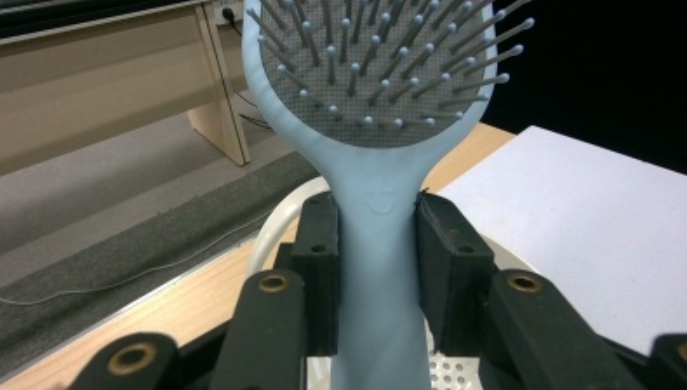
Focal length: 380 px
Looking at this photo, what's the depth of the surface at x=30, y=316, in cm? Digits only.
115.3
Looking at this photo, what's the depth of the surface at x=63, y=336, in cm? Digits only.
109.3
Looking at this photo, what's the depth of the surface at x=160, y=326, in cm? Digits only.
31.9
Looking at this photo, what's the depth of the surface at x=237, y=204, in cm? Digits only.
152.2
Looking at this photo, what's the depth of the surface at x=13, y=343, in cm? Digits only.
108.2
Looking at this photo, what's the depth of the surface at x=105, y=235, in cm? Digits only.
142.0
